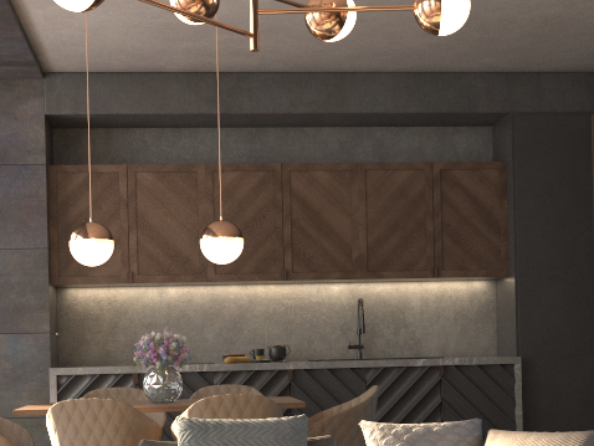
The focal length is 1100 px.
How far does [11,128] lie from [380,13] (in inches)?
110

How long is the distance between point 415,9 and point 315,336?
4874 mm

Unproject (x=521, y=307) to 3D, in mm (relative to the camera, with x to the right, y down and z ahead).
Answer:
(1653, 625, 8107)

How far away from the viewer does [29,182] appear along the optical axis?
7838 millimetres

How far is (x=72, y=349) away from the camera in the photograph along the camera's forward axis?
8.21 metres

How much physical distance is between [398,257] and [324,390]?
3.84 feet

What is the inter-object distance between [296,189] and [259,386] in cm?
150

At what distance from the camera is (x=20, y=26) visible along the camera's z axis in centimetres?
678

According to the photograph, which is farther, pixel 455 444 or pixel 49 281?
pixel 49 281

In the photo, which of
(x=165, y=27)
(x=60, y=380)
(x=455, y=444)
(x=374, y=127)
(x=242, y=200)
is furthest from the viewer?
(x=374, y=127)

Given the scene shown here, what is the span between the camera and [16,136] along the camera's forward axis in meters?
7.87

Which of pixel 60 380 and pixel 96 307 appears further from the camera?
pixel 96 307

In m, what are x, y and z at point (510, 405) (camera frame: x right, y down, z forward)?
(1.56, 1.33, 7.95)

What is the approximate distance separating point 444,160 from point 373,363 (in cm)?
181

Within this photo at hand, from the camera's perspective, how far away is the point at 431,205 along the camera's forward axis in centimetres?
828

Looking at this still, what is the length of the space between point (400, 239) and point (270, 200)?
1013 millimetres

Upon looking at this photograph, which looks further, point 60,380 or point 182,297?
point 182,297

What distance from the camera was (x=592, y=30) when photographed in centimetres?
733

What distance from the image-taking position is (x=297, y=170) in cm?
821

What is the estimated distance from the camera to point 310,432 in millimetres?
5618

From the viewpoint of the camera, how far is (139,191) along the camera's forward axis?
806cm

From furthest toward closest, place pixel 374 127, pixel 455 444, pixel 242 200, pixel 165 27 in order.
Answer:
pixel 374 127 > pixel 242 200 > pixel 165 27 > pixel 455 444

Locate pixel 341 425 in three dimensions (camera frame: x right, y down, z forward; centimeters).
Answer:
(23, 105, 564)
